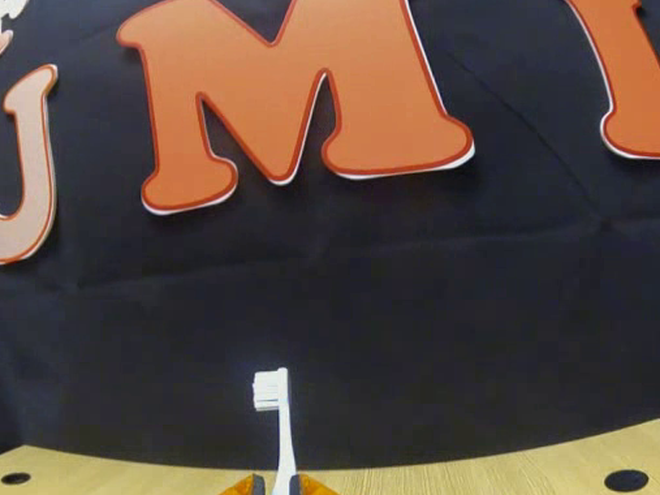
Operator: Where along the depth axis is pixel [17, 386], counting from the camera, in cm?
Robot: 49.1 cm
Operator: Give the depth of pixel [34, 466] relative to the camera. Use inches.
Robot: 16.6 in
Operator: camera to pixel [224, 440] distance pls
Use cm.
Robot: 44.8 cm
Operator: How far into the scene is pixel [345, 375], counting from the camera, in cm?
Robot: 42.1 cm
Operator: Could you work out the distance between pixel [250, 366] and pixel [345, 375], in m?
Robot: 0.105 m
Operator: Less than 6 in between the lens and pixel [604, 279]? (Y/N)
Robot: N
